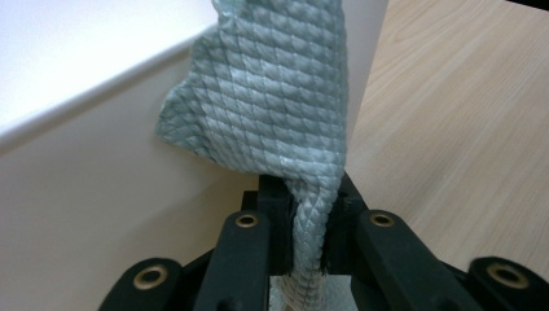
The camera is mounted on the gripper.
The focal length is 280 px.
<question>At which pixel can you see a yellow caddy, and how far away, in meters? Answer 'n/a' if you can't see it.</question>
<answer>n/a</answer>
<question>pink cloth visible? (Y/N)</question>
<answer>N.</answer>
